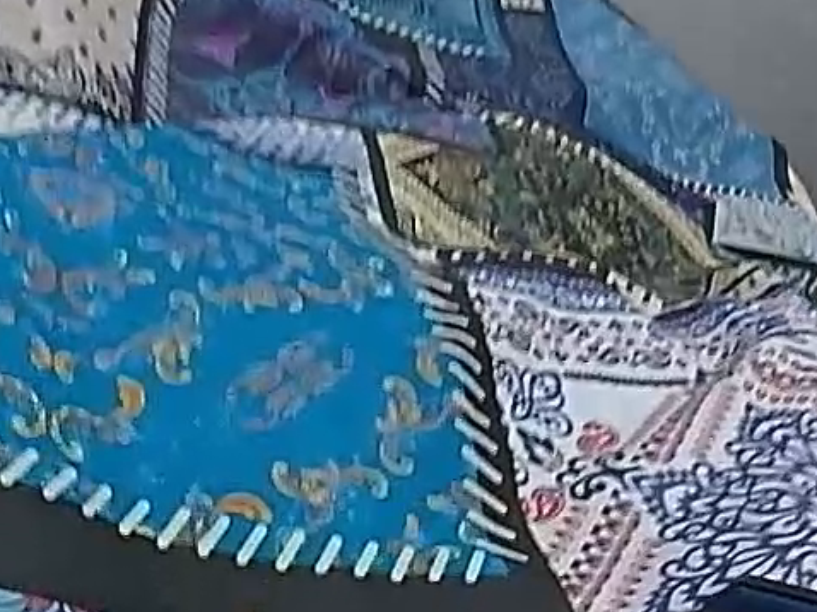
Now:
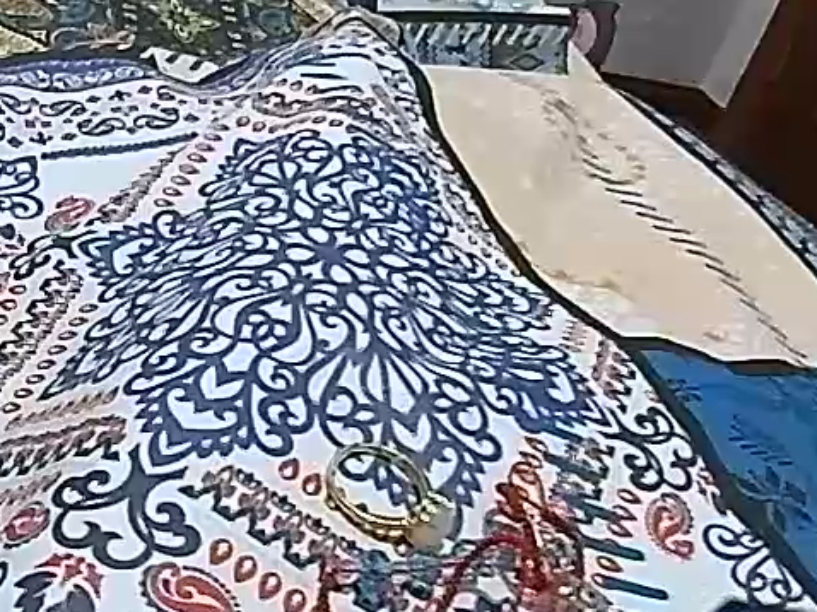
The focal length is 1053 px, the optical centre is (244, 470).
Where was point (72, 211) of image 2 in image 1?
[601, 436]
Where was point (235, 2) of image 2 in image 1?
[628, 223]
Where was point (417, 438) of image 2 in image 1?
out of view
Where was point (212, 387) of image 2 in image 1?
out of view
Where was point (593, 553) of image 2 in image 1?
out of view
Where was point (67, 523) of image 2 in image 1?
out of view
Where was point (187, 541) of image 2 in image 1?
out of view
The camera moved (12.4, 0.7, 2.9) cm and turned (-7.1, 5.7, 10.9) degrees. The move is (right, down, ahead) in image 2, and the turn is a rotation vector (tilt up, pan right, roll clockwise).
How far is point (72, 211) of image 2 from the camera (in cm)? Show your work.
Same point in image 1: (601, 436)
Lens distortion: too large to triangulate
Depth by eye ≈ 29.9 cm
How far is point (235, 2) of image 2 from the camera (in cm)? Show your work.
Same point in image 1: (628, 223)
Lens distortion: too large to triangulate
Depth by eye ≈ 49.6 cm
